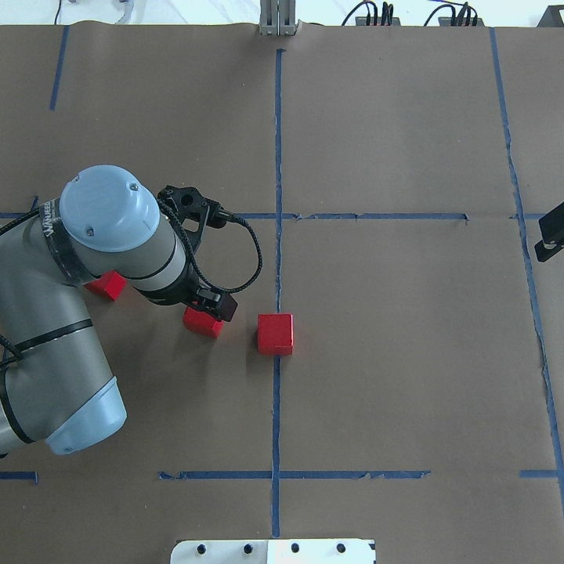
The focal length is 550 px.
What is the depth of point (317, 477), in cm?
75.7
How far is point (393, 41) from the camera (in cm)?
102.9
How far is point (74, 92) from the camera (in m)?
0.977
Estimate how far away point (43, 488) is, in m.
0.746
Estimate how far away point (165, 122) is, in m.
0.965
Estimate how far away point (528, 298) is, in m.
0.852
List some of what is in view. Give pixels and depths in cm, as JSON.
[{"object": "aluminium frame post", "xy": [276, 17], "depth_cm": 99.0}]
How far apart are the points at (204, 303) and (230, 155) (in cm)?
33.5
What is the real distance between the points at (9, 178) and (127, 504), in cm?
56.7
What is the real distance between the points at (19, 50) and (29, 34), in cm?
3.9
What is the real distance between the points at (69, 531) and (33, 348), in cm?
36.7
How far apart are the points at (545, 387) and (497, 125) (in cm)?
46.2
